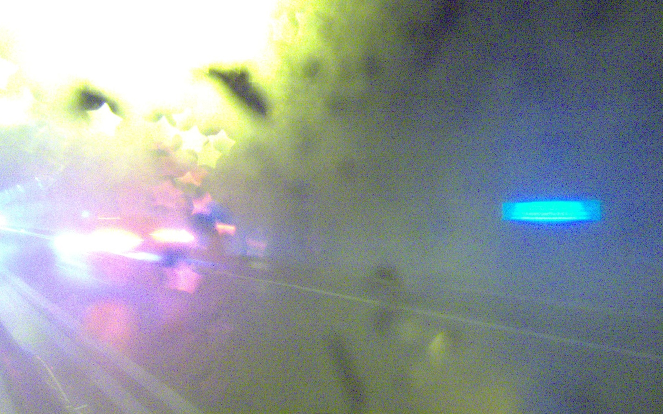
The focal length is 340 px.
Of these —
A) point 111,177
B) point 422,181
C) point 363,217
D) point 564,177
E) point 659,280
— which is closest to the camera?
point 659,280

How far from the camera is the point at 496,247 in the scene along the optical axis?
5842 mm

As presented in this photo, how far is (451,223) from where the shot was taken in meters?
6.43

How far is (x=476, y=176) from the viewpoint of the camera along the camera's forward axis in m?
6.17

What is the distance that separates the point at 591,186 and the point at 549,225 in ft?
2.51

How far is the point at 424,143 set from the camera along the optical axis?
676cm

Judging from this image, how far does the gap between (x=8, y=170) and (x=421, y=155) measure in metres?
32.2

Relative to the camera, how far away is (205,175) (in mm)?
12137

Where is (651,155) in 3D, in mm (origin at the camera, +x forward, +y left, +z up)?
(4678, -4410, 660)

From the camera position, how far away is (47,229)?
2830 cm

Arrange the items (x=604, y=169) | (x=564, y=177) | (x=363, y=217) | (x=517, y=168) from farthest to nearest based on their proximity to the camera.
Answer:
1. (x=363, y=217)
2. (x=517, y=168)
3. (x=564, y=177)
4. (x=604, y=169)

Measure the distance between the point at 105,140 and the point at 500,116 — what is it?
1638 centimetres

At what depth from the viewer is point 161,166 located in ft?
47.0

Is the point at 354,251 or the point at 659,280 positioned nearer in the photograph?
the point at 659,280

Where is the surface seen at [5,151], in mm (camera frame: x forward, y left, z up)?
(18677, 17378, 2884)

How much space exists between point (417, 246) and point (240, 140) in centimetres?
641

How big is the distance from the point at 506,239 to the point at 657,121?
2.45 meters

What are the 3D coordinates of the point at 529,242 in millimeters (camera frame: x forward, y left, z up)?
(5518, -3247, -570)

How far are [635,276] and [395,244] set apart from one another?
3705 millimetres

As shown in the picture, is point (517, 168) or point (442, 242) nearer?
point (517, 168)

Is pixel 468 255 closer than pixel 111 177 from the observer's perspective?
Yes

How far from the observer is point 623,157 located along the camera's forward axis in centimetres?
483

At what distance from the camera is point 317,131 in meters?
8.44
